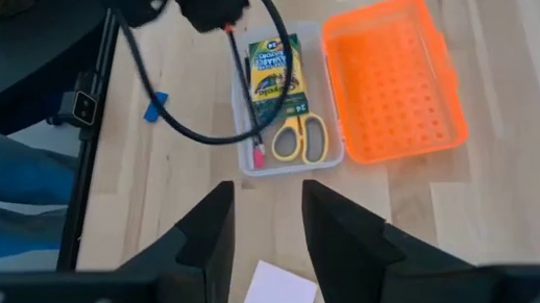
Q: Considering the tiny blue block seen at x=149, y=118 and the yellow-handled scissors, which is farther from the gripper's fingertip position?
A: tiny blue block
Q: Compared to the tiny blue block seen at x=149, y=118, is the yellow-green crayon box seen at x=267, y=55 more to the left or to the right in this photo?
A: right
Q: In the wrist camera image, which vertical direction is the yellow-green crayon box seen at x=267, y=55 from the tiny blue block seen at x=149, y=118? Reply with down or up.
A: up
